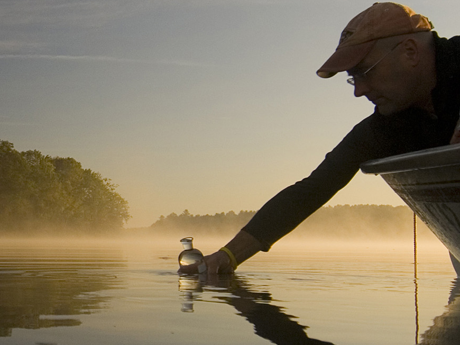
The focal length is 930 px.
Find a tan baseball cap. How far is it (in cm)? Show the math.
Location: (371, 32)
Endpoints: (318, 70), (412, 9)
Size in pixels = √((412 − 318)² + (70 − 9)²) = 112 px
Physical size ≈ 28.0 cm
Distance from the camera = focal length × physical size ÷ size in pixels = 930 × 28.0 ÷ 112 = 232.5 cm
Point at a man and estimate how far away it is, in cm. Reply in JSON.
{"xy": [422, 92], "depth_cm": 235.4}
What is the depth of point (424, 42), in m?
2.294
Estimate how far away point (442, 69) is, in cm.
226.5
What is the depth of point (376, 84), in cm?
235.5
